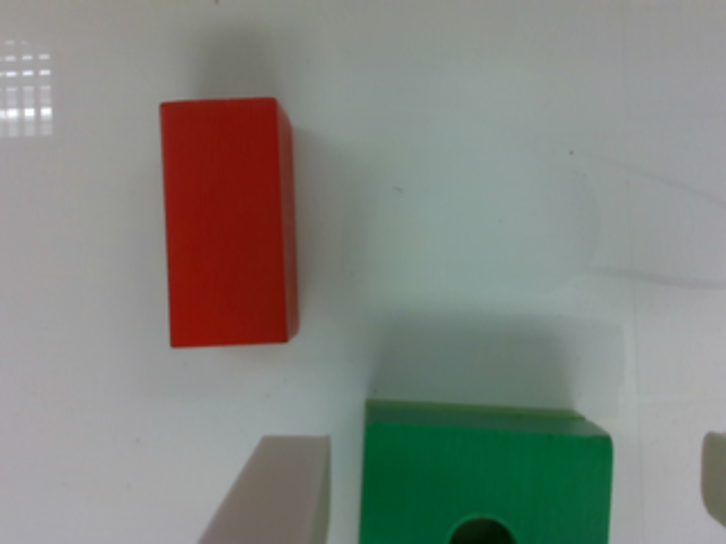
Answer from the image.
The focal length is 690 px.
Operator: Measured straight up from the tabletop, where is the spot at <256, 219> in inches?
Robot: Its height is 1.1 inches.
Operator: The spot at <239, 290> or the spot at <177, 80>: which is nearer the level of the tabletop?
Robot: It's the spot at <177, 80>.
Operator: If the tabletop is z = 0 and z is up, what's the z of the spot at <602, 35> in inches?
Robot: Its height is 0.0 inches.
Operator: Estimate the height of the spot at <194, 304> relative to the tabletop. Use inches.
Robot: It's 1.1 inches up.
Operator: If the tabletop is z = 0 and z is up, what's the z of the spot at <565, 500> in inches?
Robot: Its height is 1.1 inches.
